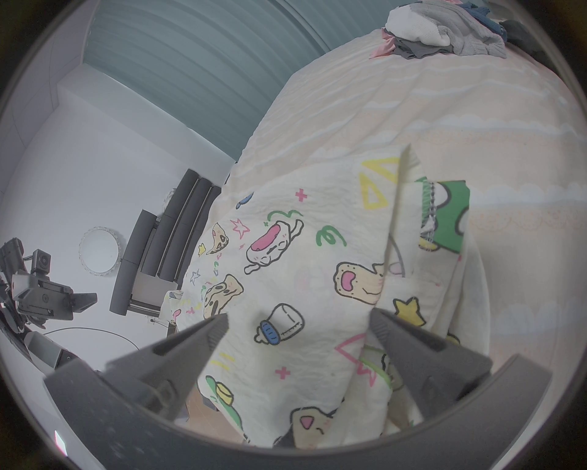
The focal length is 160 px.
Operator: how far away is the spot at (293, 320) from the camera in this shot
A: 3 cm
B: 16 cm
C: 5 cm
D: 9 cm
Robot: D
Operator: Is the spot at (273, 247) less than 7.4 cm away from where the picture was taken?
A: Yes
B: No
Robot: B
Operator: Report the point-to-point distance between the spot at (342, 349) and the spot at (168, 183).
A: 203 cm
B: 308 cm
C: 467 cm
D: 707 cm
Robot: A
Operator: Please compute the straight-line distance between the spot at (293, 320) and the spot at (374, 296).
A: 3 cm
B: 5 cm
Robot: B
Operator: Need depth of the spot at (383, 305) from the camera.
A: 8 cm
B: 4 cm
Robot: A
